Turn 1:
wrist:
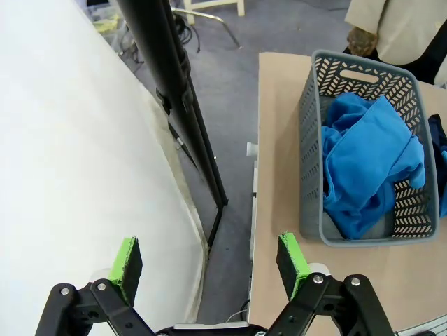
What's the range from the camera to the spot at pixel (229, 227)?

approx. 1.29 m

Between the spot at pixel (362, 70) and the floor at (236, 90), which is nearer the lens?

the spot at pixel (362, 70)

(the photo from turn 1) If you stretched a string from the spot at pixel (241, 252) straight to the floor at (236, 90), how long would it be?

approx. 0.93 m

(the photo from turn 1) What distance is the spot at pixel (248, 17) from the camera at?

approx. 1.64 m

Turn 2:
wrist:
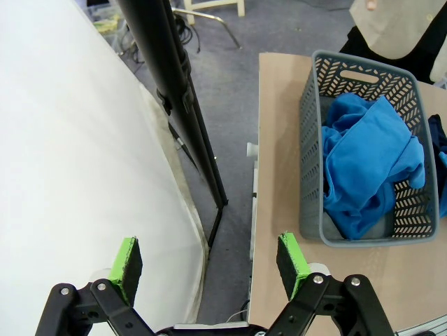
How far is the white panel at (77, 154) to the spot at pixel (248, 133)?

approx. 1.07 m

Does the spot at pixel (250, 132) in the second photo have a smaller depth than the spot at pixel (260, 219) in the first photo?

nope

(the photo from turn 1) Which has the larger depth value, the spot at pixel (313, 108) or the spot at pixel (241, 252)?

the spot at pixel (241, 252)

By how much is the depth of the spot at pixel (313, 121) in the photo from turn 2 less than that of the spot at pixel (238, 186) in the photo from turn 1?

0.98 m

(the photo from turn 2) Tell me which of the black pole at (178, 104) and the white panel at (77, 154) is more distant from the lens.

the white panel

